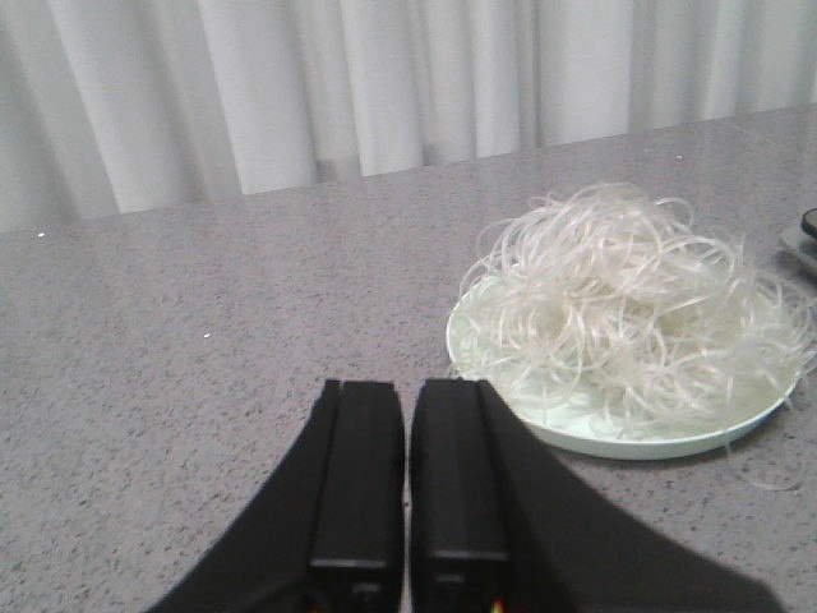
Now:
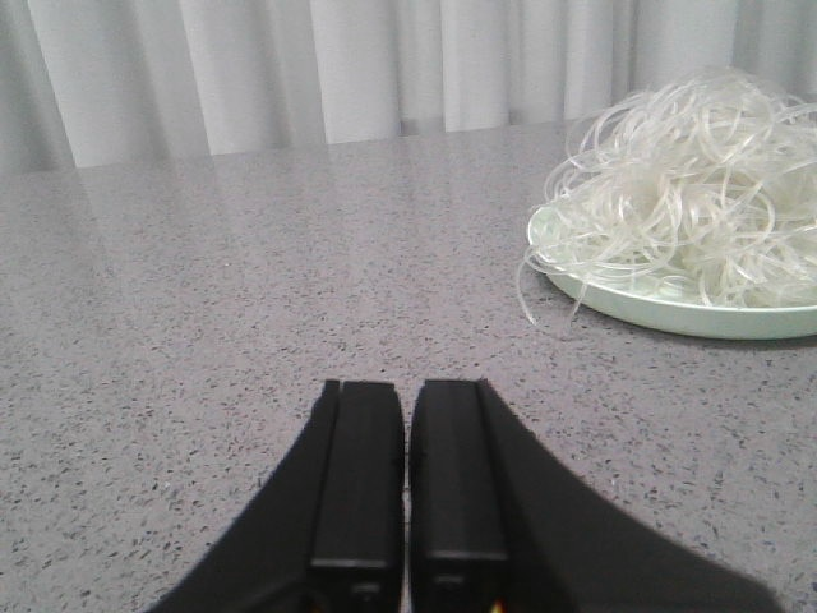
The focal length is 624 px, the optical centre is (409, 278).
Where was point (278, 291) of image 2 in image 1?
[209, 415]
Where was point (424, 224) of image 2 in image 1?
[349, 310]
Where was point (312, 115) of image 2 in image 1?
[224, 163]
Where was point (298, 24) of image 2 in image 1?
[201, 74]
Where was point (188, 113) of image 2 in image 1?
[91, 167]
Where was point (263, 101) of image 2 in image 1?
[171, 153]
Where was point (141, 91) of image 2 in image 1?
[37, 148]
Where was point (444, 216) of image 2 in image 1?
[368, 299]
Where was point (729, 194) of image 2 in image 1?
[626, 318]
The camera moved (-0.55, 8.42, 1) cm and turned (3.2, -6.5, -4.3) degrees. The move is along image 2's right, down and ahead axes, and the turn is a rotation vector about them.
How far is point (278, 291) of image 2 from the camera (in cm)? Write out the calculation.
Same point in image 1: (209, 415)
Lens distortion: small
Without the rotation = (209, 415) rotated by (-3.2, 6.5, 4.3) degrees = (272, 435)
Parallax in y = 435 - 291 = 144 px
Pixels from centre = 435 - 278 = 157 px
Depth = (focal length × move down - pixels from centre × move ahead) / parallax = (624 × 8.42 - 157 × 1) / 144 = (5254.08 - 157) / 144 = 5097.08 / 144 = 35.4 cm
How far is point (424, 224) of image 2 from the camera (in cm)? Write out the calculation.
Same point in image 1: (349, 310)
Lens distortion: small
Without the rotation = (349, 310) rotated by (-3.2, 6.5, 4.3) degrees = (416, 343)
Parallax in y = 343 - 224 = 119 px
Pixels from centre = 343 - 278 = 65 px
Depth = (focal length × move down - pixels from centre × move ahead) / parallax = (624 × 8.42 - 65 × 1) / 119 = (5254.08 - 65) / 119 = 5189.08 / 119 = 43.6 cm
